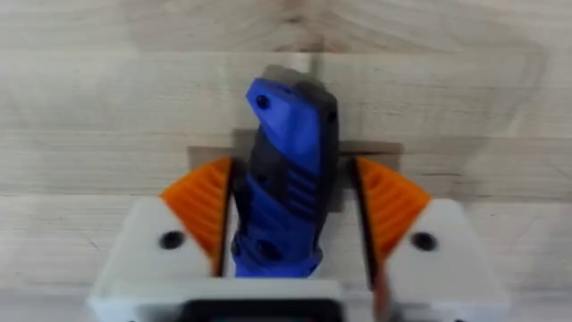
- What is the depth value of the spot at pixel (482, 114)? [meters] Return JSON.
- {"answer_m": 0.189}
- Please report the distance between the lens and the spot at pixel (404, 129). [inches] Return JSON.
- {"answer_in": 7.6}
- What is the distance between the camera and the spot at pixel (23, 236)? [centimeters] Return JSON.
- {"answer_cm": 23.3}
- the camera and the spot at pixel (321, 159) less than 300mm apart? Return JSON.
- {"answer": true}
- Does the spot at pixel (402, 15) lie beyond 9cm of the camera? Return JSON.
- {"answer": true}
